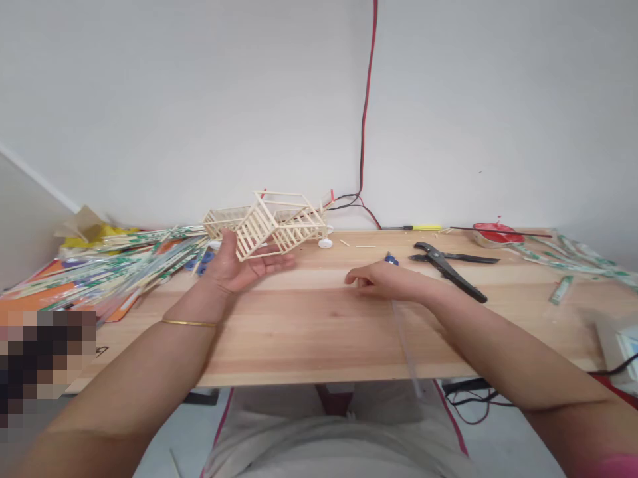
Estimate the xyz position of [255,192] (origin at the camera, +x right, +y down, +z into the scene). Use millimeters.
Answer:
(-76, -74, 256)

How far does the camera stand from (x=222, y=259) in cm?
30.7

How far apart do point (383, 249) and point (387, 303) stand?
0.564ft

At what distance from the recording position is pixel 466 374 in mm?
273

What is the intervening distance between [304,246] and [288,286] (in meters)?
0.14

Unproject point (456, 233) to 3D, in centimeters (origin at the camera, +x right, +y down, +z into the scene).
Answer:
(36.0, -1.8, 54.4)

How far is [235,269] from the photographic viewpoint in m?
0.32

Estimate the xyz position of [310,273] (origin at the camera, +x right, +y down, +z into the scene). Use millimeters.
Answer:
(-17, 90, 412)

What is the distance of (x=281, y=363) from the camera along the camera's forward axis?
0.28 meters

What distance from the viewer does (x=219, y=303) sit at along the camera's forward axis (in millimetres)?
307

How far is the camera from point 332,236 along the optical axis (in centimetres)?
52.5

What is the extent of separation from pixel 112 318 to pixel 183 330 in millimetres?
179

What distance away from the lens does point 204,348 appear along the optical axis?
10.67 inches

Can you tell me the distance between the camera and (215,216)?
485mm

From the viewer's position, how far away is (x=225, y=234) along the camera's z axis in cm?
29.9
